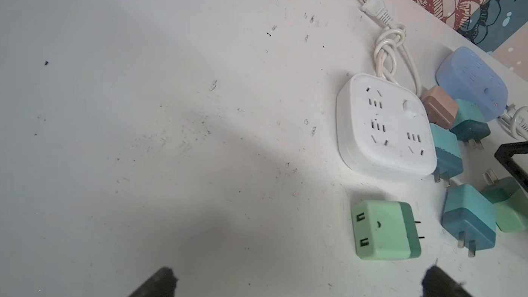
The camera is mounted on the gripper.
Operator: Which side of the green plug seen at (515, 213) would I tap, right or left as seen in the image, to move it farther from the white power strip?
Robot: Left.
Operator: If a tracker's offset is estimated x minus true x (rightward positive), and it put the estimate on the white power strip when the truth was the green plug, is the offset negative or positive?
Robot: Negative.
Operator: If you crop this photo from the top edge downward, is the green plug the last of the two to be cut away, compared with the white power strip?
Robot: Yes.
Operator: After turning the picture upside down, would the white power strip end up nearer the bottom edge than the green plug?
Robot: Yes.
